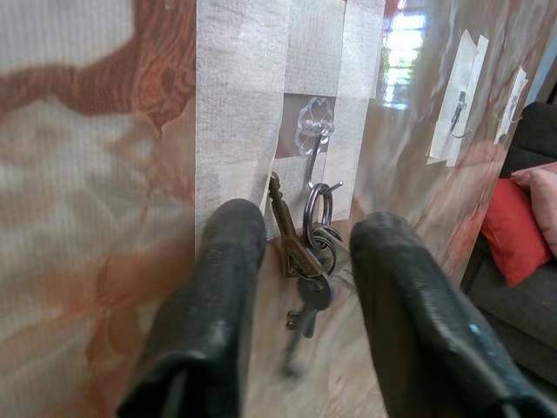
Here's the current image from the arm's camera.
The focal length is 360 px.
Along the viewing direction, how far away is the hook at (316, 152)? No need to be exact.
That's 0.14 metres.

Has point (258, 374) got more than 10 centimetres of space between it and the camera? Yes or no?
yes

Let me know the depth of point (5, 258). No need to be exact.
It's roughly 0.07 metres from the lens.

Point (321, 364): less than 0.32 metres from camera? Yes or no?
yes

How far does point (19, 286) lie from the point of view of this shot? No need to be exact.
Looks like 0.08 metres.

